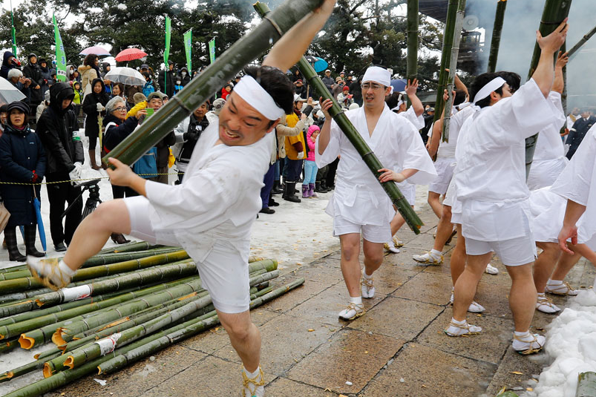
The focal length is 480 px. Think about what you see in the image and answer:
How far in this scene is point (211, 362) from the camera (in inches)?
136

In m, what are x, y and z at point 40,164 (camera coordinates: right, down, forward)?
(-3.23, -0.43, 5.99)

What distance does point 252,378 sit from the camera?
2906 mm

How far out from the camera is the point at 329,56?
24473 mm

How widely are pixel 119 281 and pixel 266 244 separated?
9.40 feet

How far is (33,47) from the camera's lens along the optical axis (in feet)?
73.4

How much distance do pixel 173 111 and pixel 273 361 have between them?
207 centimetres

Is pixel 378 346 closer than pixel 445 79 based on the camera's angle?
Yes

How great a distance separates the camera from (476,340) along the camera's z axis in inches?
153

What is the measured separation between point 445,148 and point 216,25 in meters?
16.5

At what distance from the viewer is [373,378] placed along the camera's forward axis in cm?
327

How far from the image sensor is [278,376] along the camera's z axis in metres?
3.29

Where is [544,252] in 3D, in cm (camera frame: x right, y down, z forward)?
(230, 51, 447)

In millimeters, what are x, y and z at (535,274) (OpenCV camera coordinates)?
(2259, 727, 4553)

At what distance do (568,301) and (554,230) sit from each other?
88 cm

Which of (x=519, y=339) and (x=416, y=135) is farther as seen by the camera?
(x=416, y=135)

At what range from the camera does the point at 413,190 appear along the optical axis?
241 inches

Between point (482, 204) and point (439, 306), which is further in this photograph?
point (439, 306)

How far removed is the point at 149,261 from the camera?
4.60 metres

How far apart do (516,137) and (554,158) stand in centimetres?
232

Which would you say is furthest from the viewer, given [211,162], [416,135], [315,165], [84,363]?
[315,165]

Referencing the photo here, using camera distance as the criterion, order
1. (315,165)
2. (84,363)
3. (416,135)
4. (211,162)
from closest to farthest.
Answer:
(211,162) → (84,363) → (416,135) → (315,165)

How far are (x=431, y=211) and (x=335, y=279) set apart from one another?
16.1 ft
